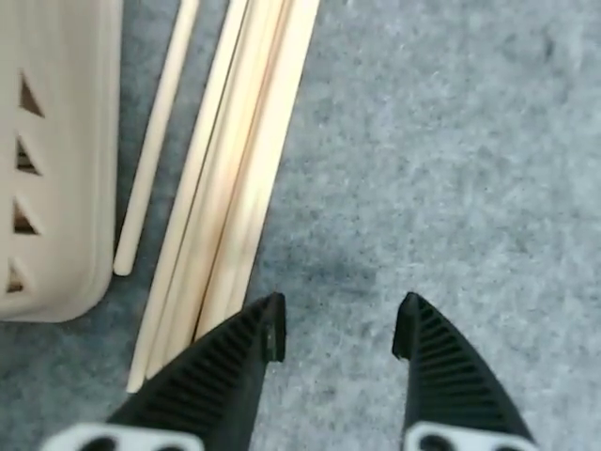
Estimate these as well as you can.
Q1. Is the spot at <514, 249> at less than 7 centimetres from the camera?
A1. No

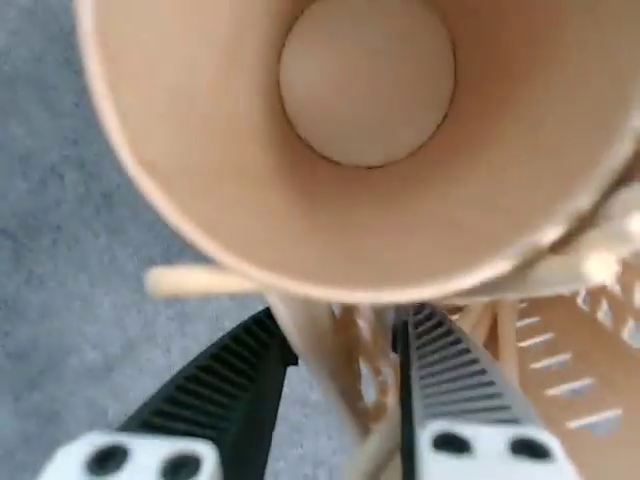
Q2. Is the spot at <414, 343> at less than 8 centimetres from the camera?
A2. No

